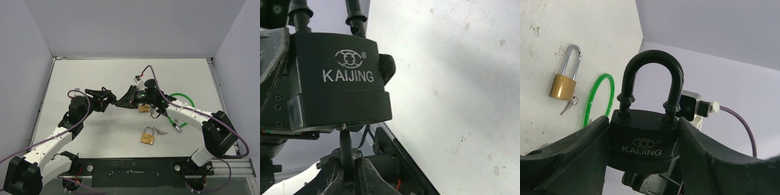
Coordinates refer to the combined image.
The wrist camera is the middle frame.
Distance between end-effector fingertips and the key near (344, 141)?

0.018 m

